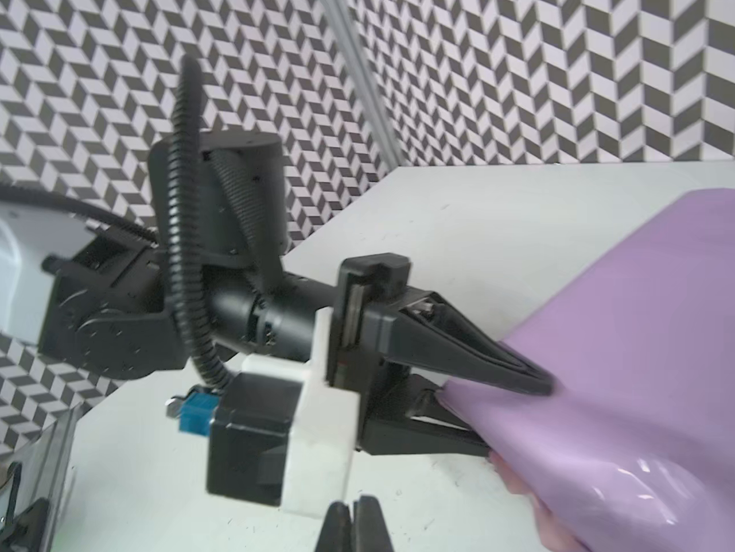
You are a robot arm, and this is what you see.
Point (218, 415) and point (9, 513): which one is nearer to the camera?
point (218, 415)
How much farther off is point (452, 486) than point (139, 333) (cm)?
5.6
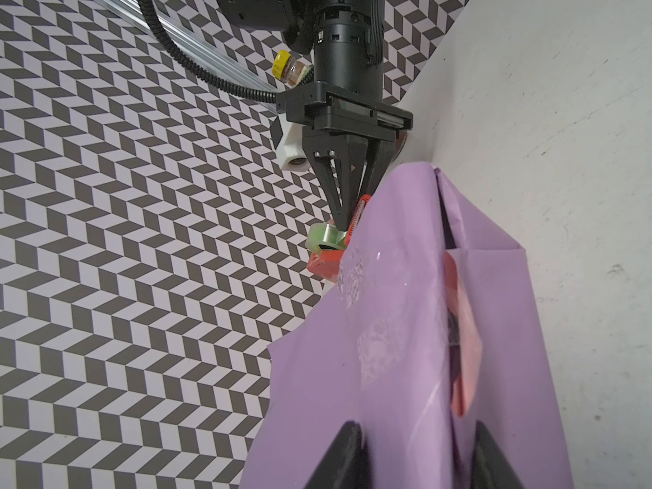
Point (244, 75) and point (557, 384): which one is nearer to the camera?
point (557, 384)
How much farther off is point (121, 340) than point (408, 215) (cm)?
37.7
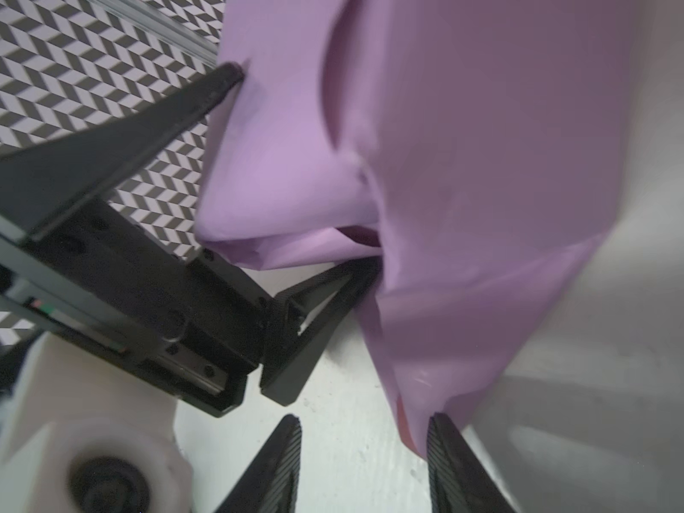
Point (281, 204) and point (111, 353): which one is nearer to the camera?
point (281, 204)
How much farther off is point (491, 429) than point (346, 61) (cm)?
4.2
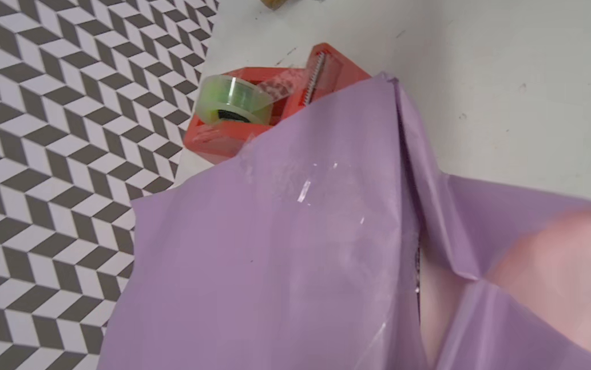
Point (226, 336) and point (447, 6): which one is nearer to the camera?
point (226, 336)
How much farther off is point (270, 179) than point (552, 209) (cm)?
3.9
